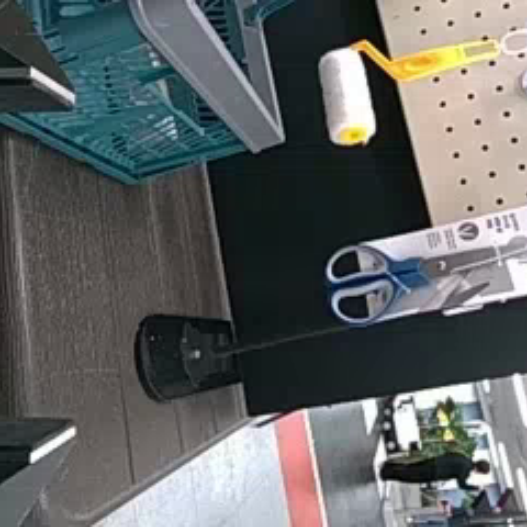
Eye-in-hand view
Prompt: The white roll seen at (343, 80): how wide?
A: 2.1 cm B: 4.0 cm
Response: B: 4.0 cm

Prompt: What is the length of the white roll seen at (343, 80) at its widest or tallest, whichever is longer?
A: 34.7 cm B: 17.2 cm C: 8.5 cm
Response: C: 8.5 cm

